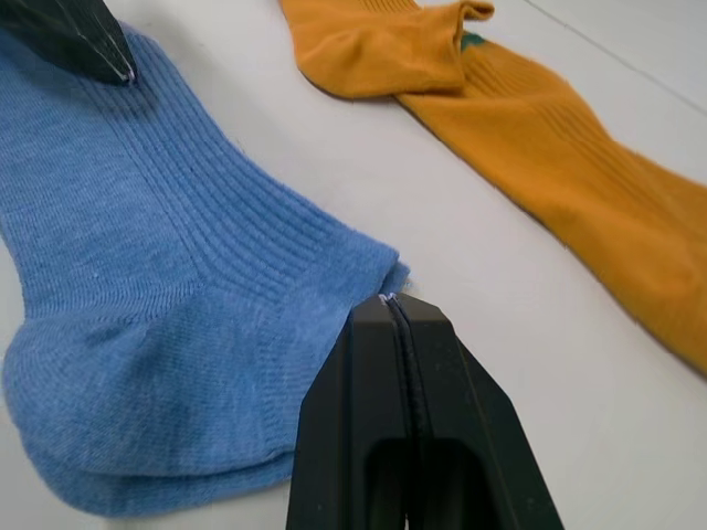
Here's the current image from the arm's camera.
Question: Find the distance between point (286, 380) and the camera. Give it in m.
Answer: 0.117

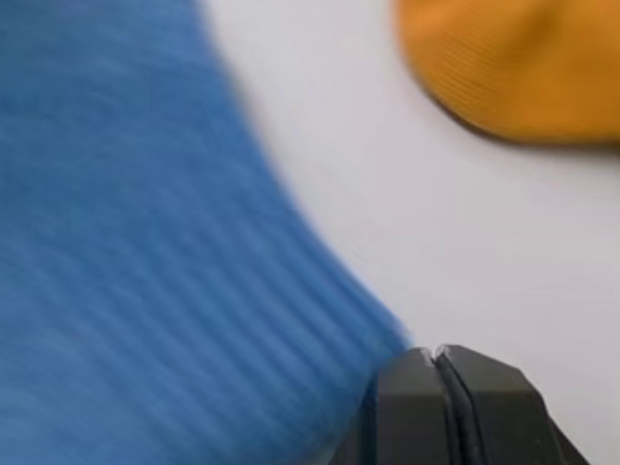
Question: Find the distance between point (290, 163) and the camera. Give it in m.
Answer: 0.128

